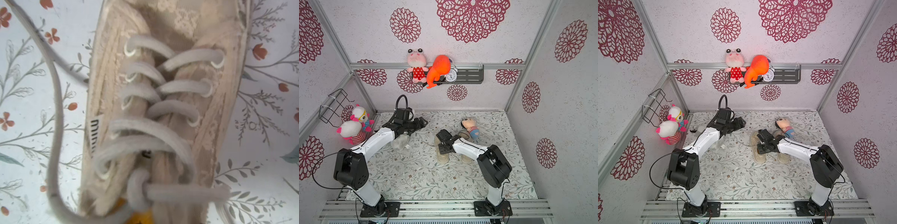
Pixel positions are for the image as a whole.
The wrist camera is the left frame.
In this image, the depth of pixel (104,92) is roughly 4.4 in.
In this image, the depth of pixel (179,13) is roughly 4.6 in.
In this image, the depth of pixel (251,99) is roughly 5.6 in.
In this image, the depth of pixel (146,134) is roughly 3.1 in.
In this image, the depth of pixel (52,104) is roughly 6.6 in.
In this image, the depth of pixel (168,73) is roughly 4.0 in.
Measured from the camera, pixel (194,102) is 3.7 in away.
The vector from pixel (179,13) to pixel (251,99) has a length of 3.2 in.
